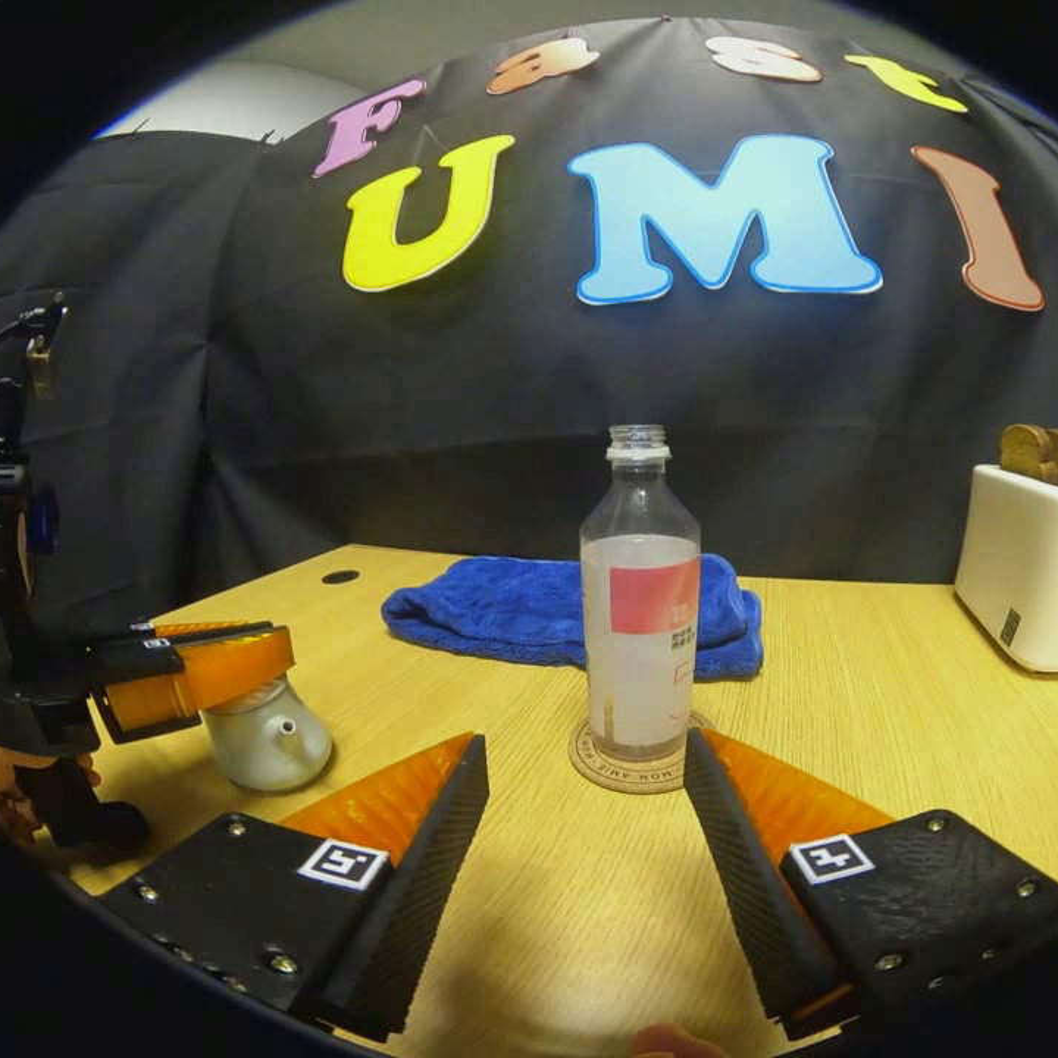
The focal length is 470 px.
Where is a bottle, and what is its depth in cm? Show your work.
Location: (641, 538)
Endpoints: (584, 592), (698, 592)
Apparent span = 698 - 584 = 114 px
Real span ≈ 5.0 cm
Depth = focal length · real span / apparent span = 470 · 5.0 / 114 = 20.6 cm
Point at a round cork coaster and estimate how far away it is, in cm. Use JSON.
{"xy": [634, 776], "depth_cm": 21.4}
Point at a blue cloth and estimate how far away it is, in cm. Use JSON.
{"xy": [497, 612], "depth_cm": 38.2}
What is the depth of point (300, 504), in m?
0.72
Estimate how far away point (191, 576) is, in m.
0.69
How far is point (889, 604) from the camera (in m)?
0.38
